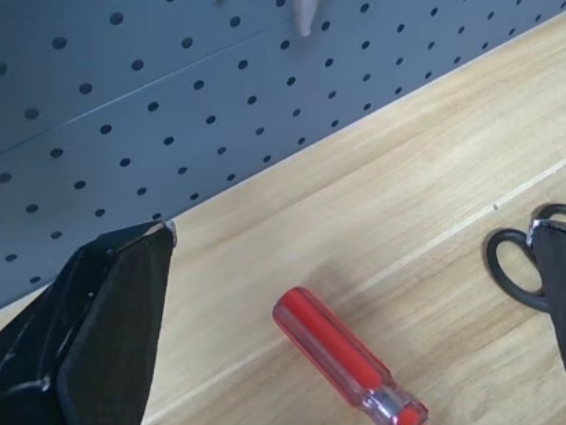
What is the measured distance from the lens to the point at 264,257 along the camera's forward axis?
310 millimetres

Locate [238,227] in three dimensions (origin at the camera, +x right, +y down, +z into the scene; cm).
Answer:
(-2.6, 0.9, 32.6)

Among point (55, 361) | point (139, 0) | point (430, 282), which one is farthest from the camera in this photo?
point (430, 282)

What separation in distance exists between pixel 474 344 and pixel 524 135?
0.472ft

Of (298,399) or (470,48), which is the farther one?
(470,48)

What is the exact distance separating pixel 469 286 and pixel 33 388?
25.2 centimetres

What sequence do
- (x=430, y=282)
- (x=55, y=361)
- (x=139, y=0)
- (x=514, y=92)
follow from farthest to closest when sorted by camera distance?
(x=514, y=92)
(x=430, y=282)
(x=139, y=0)
(x=55, y=361)

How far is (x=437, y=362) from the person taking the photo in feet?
0.856

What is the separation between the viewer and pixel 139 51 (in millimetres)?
248

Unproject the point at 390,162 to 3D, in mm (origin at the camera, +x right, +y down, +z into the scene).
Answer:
(67, -31, 335)

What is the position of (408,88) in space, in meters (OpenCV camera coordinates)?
(0.086, -0.084, 0.363)

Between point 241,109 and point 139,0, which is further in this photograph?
point 241,109

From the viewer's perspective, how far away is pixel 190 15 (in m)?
0.248

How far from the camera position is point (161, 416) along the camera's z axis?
0.266 metres

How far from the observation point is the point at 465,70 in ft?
1.214

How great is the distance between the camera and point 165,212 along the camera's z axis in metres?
0.330

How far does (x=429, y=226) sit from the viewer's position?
11.97 inches

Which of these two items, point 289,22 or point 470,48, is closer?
point 289,22

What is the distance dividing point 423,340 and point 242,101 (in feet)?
0.522

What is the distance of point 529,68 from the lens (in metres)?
0.361

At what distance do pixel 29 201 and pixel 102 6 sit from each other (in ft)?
0.354

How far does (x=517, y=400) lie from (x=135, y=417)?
21.5 cm

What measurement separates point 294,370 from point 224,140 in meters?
0.134
